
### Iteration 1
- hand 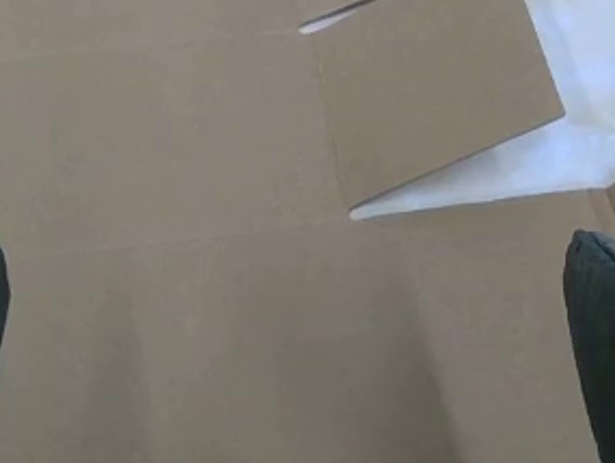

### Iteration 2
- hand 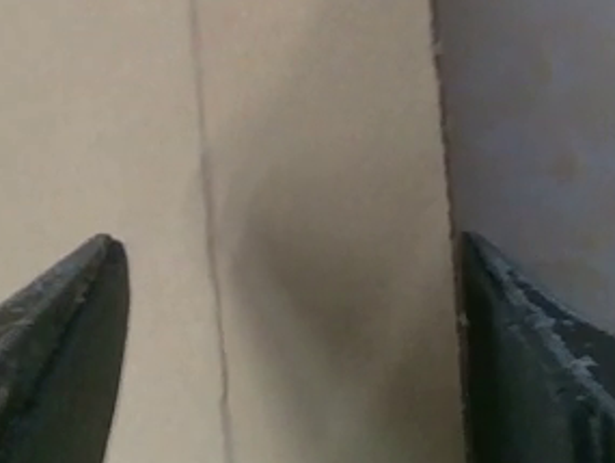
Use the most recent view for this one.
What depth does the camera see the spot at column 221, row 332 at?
The spot at column 221, row 332 sits about 18.2 centimetres away.
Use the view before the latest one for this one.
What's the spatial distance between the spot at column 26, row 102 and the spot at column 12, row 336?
approx 6.4 centimetres
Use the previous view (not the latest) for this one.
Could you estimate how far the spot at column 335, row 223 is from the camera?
It's 23.1 centimetres away.
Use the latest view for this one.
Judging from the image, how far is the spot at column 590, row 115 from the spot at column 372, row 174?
3.7 centimetres
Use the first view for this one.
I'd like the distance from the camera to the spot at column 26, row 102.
Roughly 24.2 centimetres.
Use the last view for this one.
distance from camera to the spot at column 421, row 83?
It's about 14.8 centimetres away.
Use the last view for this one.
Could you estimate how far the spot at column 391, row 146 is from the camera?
Its depth is about 15.2 centimetres.
